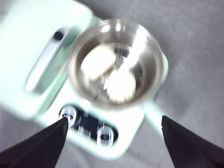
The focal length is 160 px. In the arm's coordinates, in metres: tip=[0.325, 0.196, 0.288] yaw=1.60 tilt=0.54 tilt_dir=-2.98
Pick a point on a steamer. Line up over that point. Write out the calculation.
Steamer: at (152, 61)
Where the gripper would land: (121, 114)
Offset right in the picture ≈ 0.051 m
Offset up in the picture ≈ 0.086 m
Picture right, in the arm's axes = (cos(yaw), sin(yaw)) = (cos(1.60), sin(1.60)) = (-0.029, 1.000)
Picture up, in the arm's axes = (-sin(yaw), cos(yaw)) = (-1.000, -0.029)
Move = offset right · picture right + offset up · picture up = 0.051 · (-0.029, 1.000) + 0.086 · (-1.000, -0.029) = (-0.087, 0.049) m
Goal = tip + move = (0.325, 0.196) + (-0.087, 0.049) = (0.238, 0.245) m
Length of the move = √((-0.087)² + 0.049²) = 0.100 m
Lined up before moving (within 0.02 m)? 0.100 ≥ 0.02, so no
